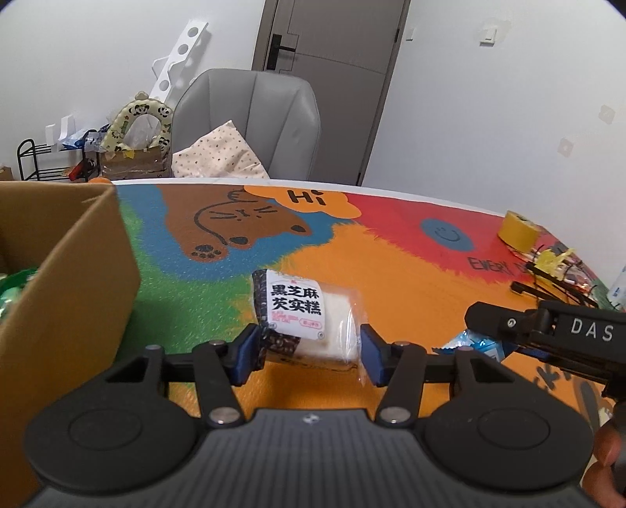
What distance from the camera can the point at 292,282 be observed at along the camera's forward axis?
0.149 meters

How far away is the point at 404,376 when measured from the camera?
0.078m

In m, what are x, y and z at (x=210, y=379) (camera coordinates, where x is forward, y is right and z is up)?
(0.076, -0.029, -0.034)

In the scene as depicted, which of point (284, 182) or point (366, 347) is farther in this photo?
point (284, 182)

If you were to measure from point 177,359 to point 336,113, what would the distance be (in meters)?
1.890

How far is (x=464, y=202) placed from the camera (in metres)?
1.083

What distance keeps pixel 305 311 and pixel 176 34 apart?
1.825m

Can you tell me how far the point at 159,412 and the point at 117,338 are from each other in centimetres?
11.7

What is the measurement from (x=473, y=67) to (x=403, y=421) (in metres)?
1.403

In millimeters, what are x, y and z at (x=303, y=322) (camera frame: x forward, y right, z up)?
(137, -3, -29)

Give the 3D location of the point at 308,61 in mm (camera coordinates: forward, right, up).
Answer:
(1448, -16, 1197)

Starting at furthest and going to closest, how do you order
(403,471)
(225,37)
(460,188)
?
(225,37)
(460,188)
(403,471)

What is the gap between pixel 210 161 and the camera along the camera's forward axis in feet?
2.623

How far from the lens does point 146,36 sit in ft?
3.603

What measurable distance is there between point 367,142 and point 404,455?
203.8cm

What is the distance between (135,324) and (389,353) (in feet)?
0.586

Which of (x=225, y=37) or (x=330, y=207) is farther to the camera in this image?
(x=225, y=37)

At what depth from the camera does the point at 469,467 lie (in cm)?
3.9

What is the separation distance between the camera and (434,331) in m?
0.241

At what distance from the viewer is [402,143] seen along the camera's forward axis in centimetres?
152.6

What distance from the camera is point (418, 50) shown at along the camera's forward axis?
1.266 meters

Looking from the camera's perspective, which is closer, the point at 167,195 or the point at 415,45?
the point at 167,195

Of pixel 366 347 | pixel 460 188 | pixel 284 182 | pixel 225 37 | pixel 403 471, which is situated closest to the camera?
pixel 403 471
